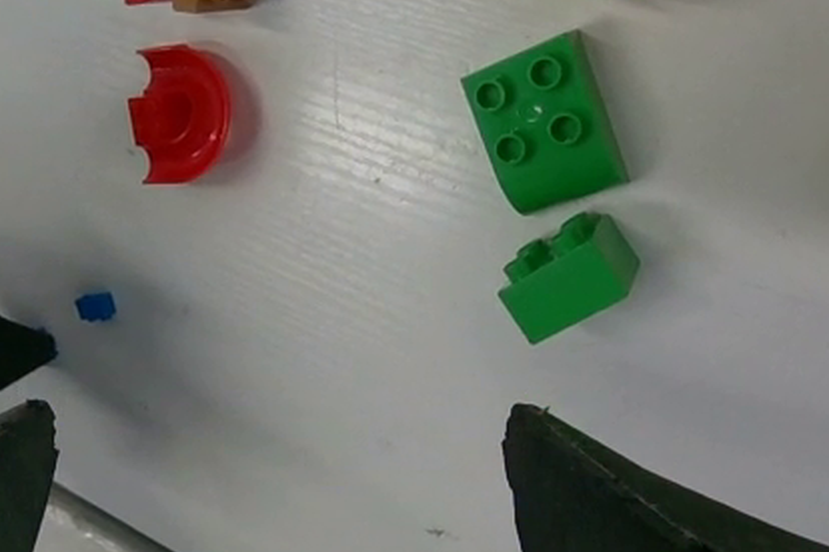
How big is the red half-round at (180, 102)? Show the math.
Actual size ≈ 4.8 cm
Edge pixels: (171, 47), (193, 181)
Apparent size = √((193 - 171)² + (181 - 47)²) = 136 px
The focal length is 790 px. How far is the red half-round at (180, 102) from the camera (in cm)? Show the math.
Depth = focal length · actual size / apparent size = 790 · 4.8 / 136 = 27.9 cm
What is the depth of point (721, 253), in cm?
22.8
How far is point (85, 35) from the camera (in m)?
0.304
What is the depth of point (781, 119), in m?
0.209
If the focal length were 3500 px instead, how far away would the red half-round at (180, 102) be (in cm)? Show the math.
Depth = focal length · actual size / apparent size = 3500 · 4.8 / 136 = 123.5 cm
